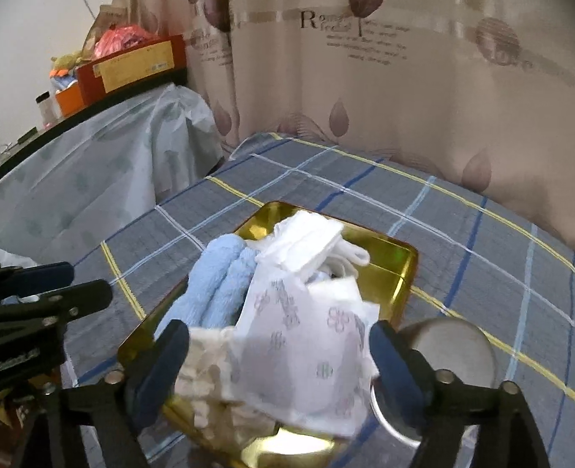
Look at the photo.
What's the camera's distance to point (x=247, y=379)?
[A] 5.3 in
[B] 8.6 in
[A] 5.3 in
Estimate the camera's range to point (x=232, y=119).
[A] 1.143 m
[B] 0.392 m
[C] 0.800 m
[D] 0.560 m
[D] 0.560 m
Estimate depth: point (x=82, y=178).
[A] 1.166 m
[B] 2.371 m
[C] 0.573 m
[C] 0.573 m
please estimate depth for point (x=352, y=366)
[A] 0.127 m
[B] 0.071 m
[A] 0.127 m
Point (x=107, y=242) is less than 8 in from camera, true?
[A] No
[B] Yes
[A] No
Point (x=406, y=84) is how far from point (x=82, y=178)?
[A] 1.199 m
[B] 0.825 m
[B] 0.825 m
